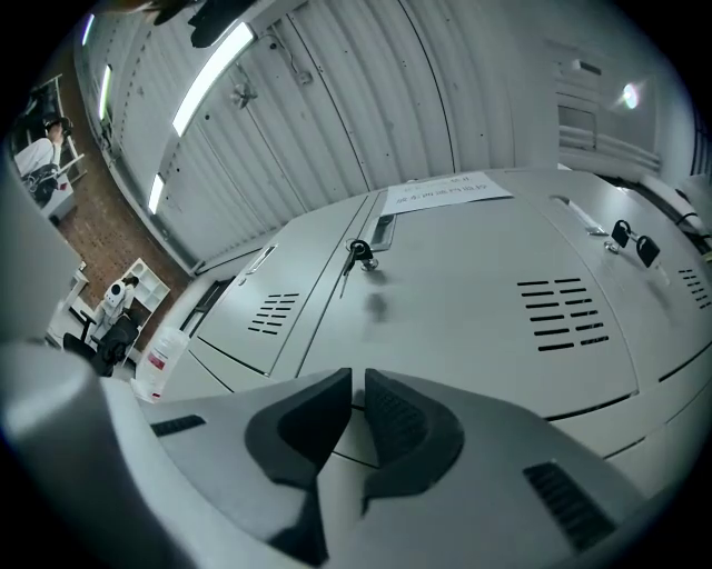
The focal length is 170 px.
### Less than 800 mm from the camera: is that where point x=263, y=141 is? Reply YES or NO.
NO

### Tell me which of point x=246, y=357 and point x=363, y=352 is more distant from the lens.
point x=246, y=357

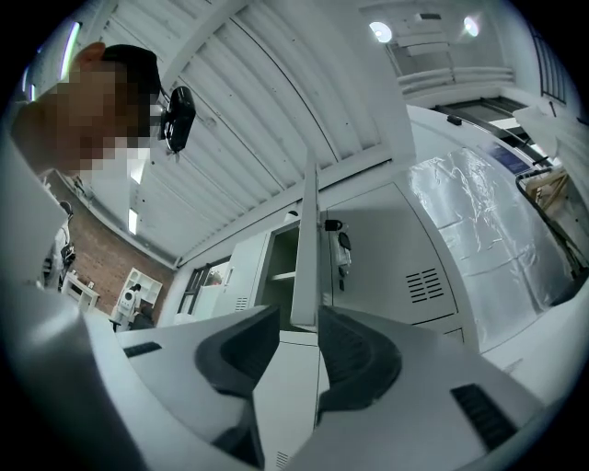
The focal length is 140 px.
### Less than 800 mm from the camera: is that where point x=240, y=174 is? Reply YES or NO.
NO

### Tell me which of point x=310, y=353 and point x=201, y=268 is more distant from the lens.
point x=201, y=268

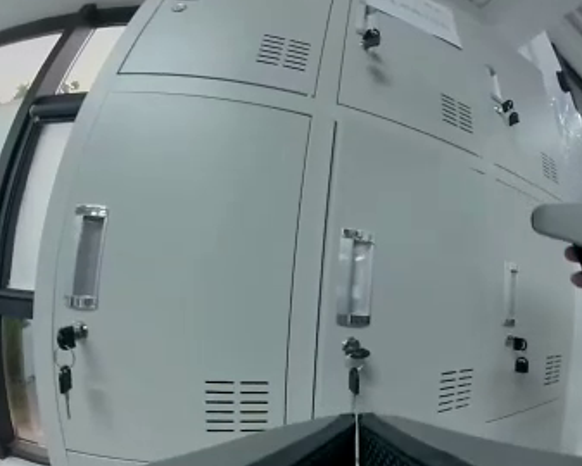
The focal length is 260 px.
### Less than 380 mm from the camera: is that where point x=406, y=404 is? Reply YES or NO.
YES

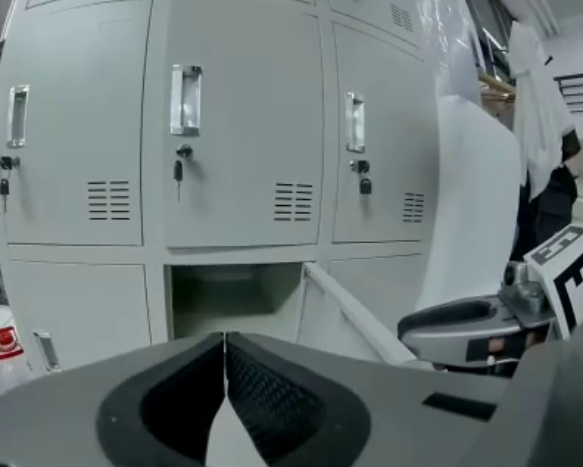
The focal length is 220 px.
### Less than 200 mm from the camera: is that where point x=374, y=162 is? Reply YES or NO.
NO

